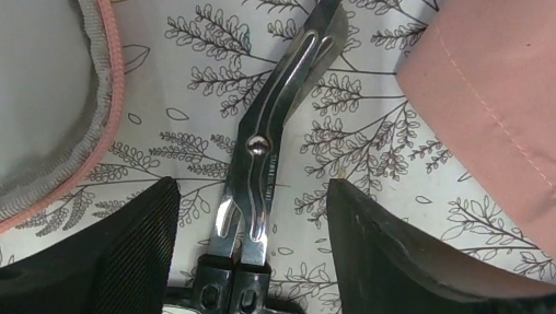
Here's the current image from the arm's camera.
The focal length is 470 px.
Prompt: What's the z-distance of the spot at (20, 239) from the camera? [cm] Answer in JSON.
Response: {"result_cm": 15.6}

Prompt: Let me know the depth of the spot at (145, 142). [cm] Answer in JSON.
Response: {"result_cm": 14.7}

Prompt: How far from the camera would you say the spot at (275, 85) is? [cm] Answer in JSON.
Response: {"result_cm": 13.9}

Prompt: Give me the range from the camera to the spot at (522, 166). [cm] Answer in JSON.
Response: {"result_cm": 15.8}

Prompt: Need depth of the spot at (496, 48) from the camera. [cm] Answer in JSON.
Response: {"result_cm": 13.3}

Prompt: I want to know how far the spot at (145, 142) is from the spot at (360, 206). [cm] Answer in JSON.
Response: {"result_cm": 7.1}

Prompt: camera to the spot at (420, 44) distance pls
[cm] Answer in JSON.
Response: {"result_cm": 13.7}

